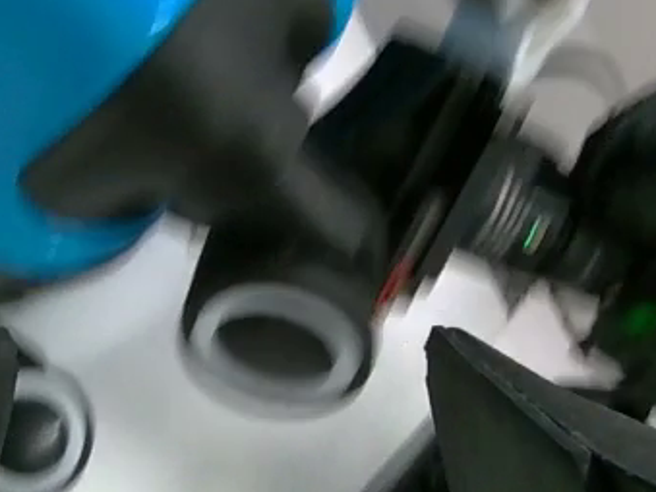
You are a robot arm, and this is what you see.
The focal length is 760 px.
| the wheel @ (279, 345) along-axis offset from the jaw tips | 1.5 inches |
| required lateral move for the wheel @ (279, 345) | right |
